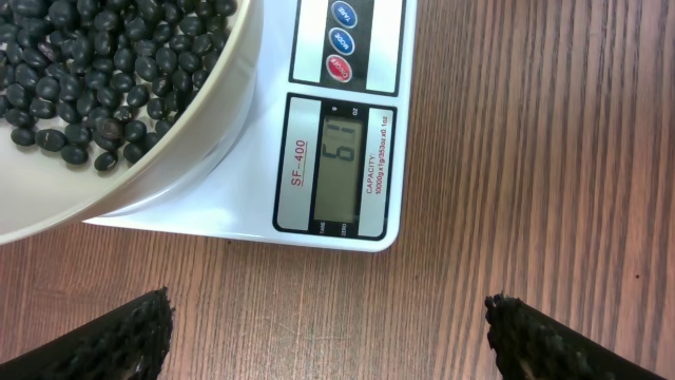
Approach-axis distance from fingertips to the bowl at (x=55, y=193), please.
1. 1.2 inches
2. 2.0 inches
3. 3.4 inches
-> 2.
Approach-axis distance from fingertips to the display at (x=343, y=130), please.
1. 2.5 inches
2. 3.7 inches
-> 2.
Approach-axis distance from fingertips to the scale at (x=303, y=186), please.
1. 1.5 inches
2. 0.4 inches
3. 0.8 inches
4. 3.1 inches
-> 4.
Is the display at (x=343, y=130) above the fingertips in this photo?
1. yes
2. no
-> 1.
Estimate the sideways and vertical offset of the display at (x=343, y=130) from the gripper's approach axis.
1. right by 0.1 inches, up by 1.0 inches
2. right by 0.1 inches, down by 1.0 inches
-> 1.
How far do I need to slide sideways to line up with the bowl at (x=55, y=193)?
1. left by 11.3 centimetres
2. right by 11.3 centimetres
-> 1.
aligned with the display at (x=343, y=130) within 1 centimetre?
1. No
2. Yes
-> 1.
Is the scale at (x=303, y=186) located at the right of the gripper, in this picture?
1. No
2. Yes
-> 1.
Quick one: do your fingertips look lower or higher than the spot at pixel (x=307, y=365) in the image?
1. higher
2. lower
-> 1.
